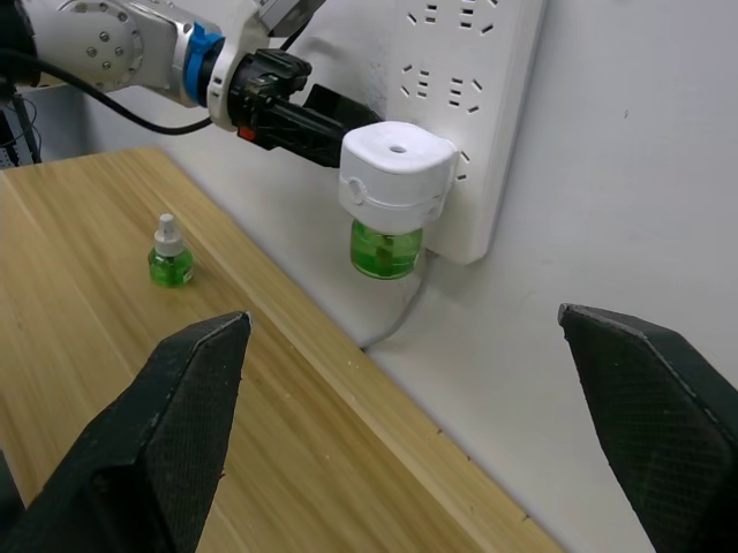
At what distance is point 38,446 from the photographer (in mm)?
341

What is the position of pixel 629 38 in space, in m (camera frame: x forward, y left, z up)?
(0.218, -0.126, 0.117)

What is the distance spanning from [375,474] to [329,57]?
0.334 meters

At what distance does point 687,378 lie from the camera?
2.63 inches

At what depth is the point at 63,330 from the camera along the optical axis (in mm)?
413

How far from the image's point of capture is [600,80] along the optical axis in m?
0.234

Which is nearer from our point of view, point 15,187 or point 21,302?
point 21,302

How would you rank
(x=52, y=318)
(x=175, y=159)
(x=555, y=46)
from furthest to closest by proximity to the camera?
1. (x=175, y=159)
2. (x=52, y=318)
3. (x=555, y=46)

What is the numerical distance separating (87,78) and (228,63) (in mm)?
86

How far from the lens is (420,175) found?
0.233 metres

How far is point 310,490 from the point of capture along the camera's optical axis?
353 millimetres

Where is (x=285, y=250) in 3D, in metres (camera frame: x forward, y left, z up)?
(0.511, 0.097, 0.029)

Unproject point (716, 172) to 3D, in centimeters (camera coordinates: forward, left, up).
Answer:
(21.6, -16.7, 5.0)

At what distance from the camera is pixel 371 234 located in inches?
10.16

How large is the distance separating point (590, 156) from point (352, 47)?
18.5 centimetres

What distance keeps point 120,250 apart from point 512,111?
440 millimetres

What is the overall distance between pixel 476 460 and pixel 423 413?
0.063 m

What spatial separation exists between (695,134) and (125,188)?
596 millimetres

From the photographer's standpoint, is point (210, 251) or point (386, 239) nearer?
point (386, 239)

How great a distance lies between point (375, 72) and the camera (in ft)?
1.050

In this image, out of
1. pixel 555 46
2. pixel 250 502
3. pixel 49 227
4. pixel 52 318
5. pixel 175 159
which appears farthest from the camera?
pixel 175 159

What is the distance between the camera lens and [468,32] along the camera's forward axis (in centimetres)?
22.8

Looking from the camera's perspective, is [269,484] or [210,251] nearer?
[269,484]
